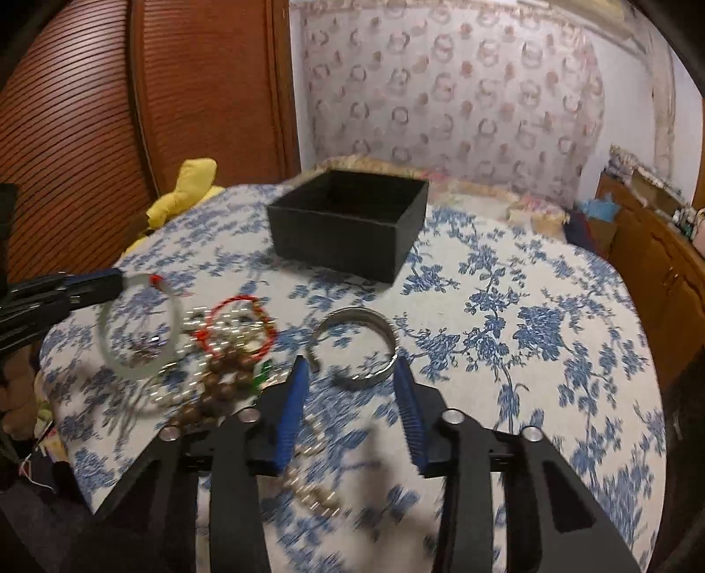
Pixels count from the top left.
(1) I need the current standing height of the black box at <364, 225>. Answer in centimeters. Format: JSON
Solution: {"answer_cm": 5.8}
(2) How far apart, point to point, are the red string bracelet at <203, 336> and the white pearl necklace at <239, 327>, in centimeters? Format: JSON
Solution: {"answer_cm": 3.1}
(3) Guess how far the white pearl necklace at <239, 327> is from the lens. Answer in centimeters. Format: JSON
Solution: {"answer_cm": 20.2}
